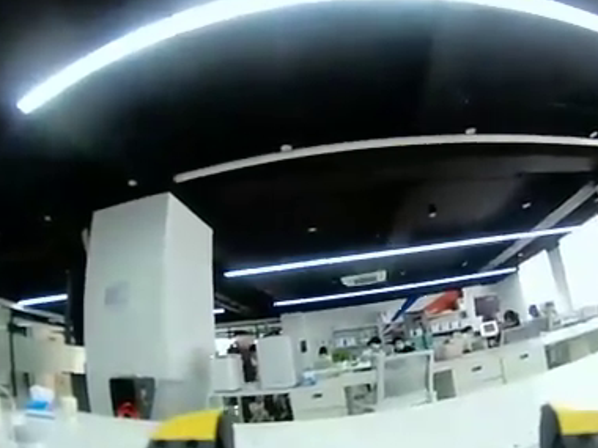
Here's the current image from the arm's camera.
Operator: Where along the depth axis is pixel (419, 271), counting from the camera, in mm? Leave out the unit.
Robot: 4535
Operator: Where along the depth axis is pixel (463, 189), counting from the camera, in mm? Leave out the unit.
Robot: 3460
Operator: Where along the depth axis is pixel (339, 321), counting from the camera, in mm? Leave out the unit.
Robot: 4572
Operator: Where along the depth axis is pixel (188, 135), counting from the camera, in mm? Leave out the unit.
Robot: 2536
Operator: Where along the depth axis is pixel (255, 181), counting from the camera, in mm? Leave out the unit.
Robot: 3151
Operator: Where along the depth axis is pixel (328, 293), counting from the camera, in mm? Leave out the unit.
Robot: 4750
